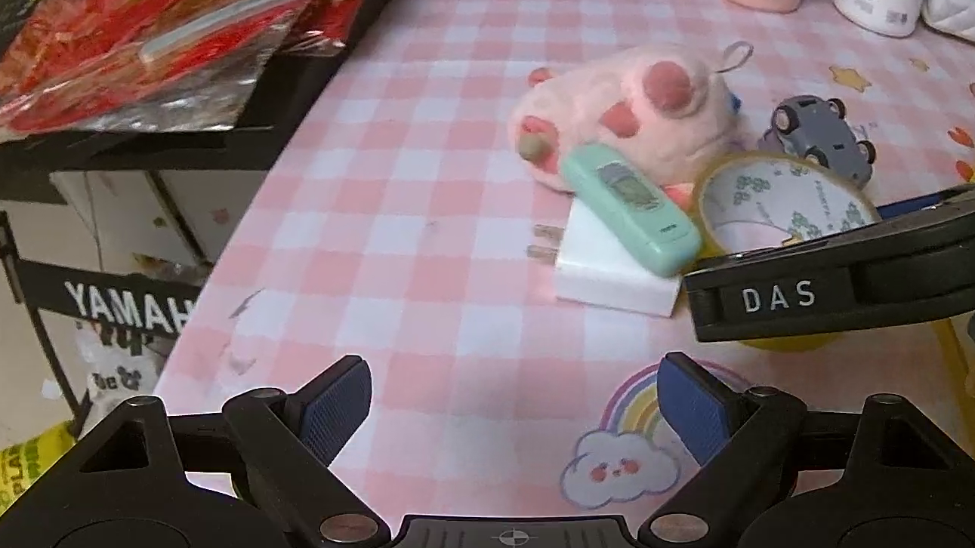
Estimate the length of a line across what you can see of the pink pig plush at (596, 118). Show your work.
Actual size ~ 11.1 cm
Endpoints: (508, 124), (735, 111)
Size in pixels = sqrt((735 - 508)**2 + (124 - 111)**2) = 227 px
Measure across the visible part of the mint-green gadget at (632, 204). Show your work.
Actual size ~ 2.7 cm
Endpoints: (608, 228), (654, 184)
Size in pixels = sqrt((654 - 608)**2 + (228 - 184)**2) = 64 px
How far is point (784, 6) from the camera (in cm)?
44.6
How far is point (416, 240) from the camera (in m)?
0.27
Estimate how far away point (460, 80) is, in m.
0.37
